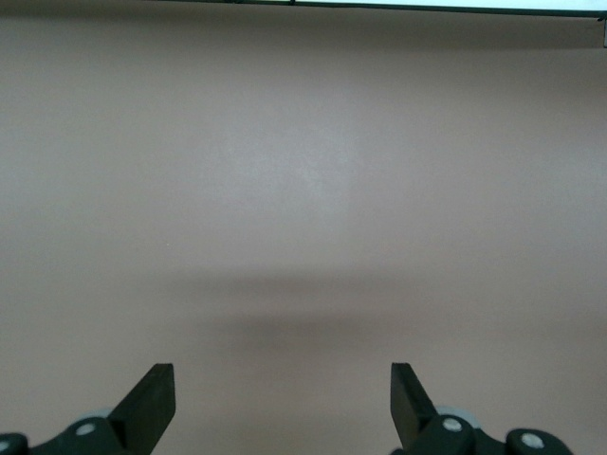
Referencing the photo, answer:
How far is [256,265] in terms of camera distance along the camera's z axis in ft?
1.83

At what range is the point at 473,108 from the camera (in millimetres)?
545

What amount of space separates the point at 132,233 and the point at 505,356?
61.0cm

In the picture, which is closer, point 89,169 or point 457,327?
point 89,169

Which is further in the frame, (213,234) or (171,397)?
(213,234)

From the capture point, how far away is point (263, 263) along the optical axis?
0.56 meters

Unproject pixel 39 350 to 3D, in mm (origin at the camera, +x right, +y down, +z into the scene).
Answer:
(-410, 182, 559)

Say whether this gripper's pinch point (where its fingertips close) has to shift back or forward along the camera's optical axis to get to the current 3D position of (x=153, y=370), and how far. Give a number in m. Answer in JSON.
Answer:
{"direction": "back", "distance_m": 0.020}

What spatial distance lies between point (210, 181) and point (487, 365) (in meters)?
0.52

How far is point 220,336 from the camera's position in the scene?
566 millimetres

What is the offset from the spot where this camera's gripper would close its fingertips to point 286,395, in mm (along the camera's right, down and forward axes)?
(-21, 197, 414)

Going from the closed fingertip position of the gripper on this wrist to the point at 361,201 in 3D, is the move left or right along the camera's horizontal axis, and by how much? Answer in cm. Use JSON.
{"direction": "right", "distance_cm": 9.3}

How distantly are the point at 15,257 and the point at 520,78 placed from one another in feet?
2.62

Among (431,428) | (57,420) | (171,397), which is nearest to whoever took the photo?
(431,428)

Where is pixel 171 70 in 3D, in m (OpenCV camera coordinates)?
(-0.196, -0.233, 0.528)

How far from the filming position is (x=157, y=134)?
535mm

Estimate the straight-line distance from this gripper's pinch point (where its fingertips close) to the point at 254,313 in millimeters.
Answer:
411

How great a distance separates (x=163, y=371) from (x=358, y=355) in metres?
0.47

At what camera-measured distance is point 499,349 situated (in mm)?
579

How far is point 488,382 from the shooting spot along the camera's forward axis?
22.93 inches

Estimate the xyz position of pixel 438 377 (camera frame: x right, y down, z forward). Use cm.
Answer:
(21.0, 23.2, 58.0)

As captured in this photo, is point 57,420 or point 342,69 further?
point 57,420

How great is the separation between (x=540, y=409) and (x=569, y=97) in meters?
0.49

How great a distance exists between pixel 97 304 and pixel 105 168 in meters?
0.21

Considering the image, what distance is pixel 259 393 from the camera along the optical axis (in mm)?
576

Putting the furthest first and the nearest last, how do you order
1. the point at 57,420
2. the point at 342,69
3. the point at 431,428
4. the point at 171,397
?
1. the point at 57,420
2. the point at 342,69
3. the point at 171,397
4. the point at 431,428

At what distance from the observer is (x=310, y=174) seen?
1.793 ft
